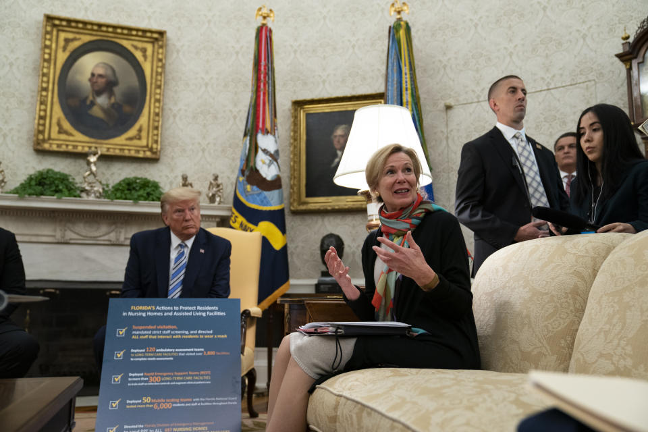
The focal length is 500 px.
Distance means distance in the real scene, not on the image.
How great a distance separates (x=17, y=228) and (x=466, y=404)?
14.7ft

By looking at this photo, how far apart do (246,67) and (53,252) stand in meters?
2.54

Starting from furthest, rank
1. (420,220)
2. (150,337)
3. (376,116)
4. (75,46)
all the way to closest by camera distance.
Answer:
(75,46)
(376,116)
(150,337)
(420,220)

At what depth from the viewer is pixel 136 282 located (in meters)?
3.18

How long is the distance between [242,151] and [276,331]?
1710 mm

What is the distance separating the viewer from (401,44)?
14.6 feet

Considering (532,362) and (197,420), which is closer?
(532,362)

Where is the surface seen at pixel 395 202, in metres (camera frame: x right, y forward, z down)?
(0.29, 2.04, -0.06)

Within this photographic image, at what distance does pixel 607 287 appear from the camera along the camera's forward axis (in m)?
1.39

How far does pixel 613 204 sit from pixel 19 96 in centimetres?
499

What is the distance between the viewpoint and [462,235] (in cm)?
191

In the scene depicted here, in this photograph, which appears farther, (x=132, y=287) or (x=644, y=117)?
(x=644, y=117)

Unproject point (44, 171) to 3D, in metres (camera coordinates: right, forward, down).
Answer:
(-2.48, 4.48, -0.39)

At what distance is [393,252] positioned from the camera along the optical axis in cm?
163

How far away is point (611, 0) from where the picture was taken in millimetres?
4281

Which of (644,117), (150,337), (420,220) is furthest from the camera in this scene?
(644,117)

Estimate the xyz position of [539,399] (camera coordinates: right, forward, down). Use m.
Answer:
(0.48, 1.11, 0.40)

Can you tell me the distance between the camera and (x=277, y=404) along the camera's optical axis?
1654mm

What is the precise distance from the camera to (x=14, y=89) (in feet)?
15.6

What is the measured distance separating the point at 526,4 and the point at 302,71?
7.16 feet

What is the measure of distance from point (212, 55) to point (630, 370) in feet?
15.8

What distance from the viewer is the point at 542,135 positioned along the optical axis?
4.36 m

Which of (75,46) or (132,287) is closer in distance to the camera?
(132,287)
